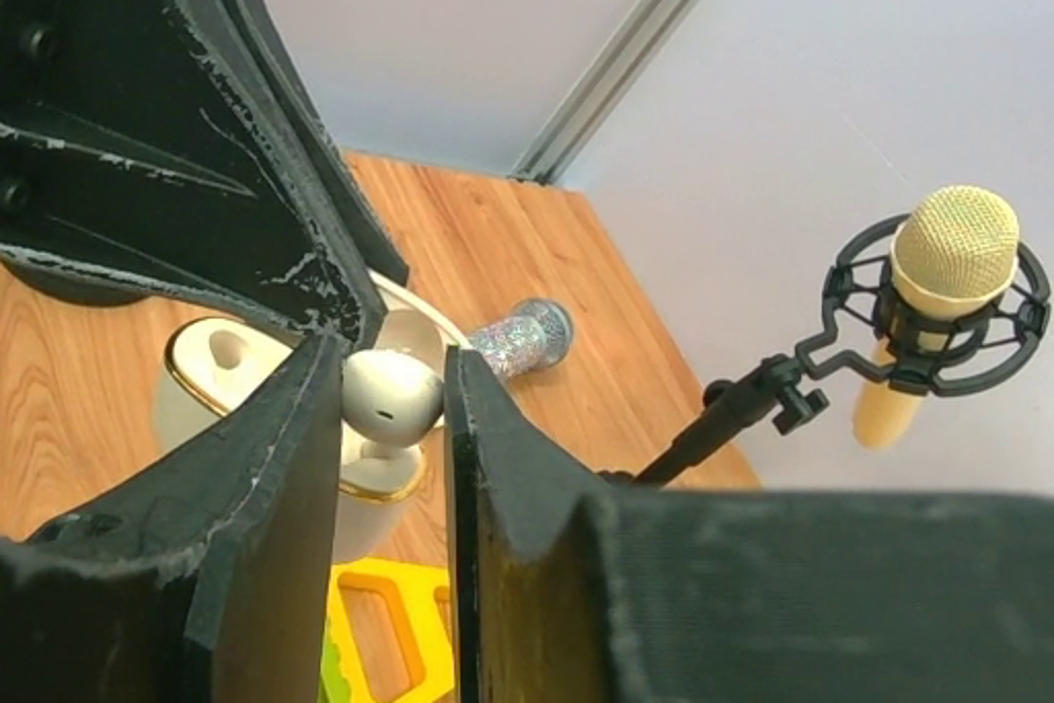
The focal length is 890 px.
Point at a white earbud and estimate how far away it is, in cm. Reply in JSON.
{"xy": [389, 397], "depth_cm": 13.8}
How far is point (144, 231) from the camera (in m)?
0.17
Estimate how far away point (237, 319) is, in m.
0.17
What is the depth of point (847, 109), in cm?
67.1
